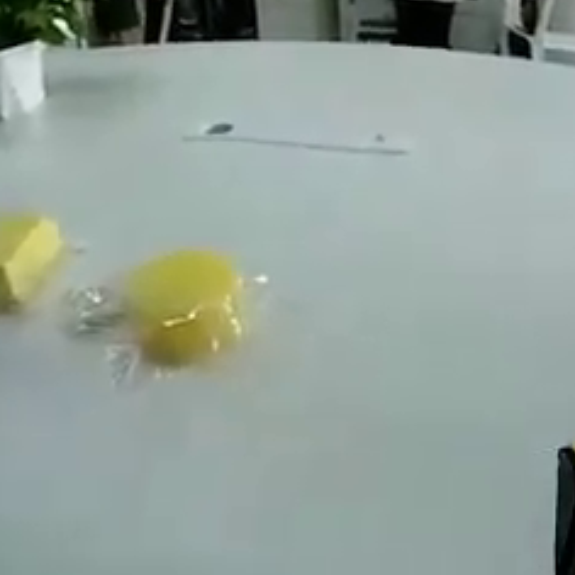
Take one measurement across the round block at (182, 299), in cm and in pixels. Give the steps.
True span: about 7.8 cm
Opposite edges: (178, 252), (189, 364)
Span in pixels = sqrt((189 - 178)^2 + (364 - 252)^2) = 113 px
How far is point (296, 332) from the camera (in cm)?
33.9
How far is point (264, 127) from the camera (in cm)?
66.4
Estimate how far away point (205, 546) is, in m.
0.213
